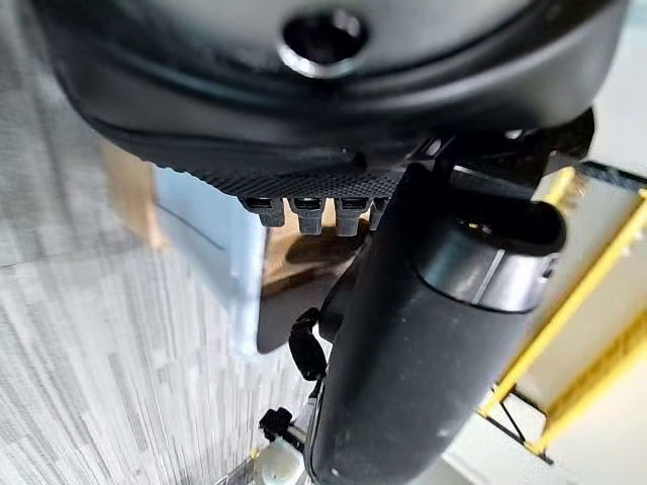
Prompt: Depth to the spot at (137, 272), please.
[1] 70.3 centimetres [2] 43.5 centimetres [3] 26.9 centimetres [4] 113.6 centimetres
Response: 1

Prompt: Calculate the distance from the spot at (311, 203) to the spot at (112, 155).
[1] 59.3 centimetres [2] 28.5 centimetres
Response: 1

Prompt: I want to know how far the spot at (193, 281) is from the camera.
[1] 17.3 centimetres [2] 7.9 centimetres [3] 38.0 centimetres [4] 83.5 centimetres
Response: 4

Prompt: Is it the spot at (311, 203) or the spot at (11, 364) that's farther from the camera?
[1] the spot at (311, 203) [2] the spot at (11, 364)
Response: 2

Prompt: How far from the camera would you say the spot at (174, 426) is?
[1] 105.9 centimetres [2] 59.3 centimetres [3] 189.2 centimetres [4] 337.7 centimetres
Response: 1

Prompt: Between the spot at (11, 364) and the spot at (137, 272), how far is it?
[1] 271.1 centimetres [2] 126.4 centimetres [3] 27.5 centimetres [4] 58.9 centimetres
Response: 3

